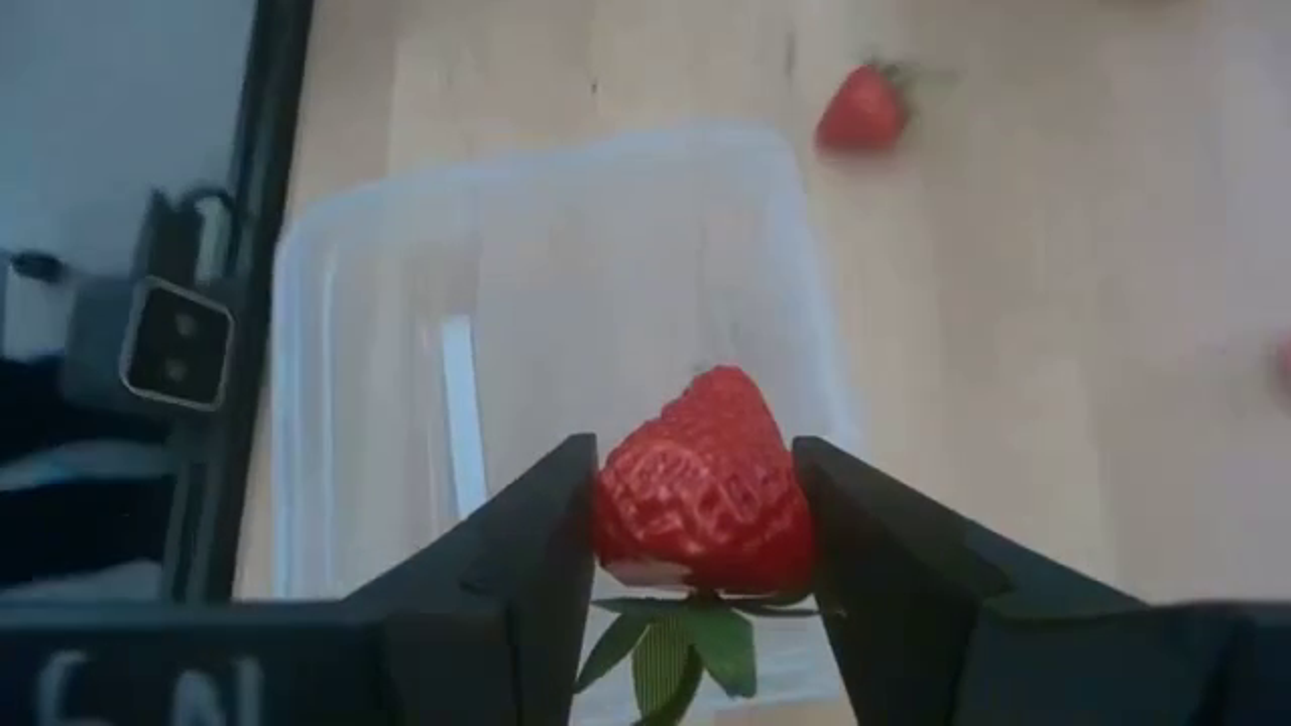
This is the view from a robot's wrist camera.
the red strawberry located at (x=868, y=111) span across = 33 mm
